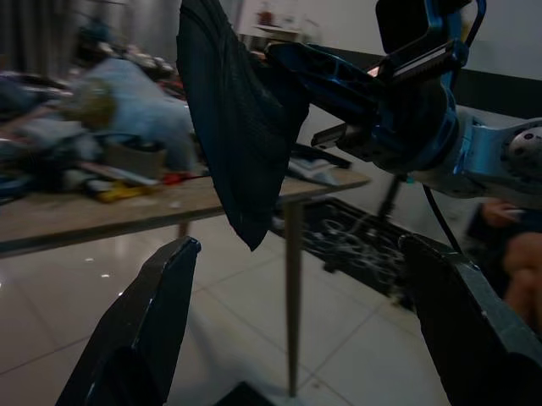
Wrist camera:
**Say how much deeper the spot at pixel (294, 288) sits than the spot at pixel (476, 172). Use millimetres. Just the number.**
638

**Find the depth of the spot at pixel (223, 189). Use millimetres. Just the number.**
180

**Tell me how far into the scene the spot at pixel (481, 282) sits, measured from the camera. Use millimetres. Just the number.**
76

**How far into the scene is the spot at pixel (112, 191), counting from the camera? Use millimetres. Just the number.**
419

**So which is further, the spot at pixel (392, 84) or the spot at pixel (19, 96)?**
spot at pixel (19, 96)

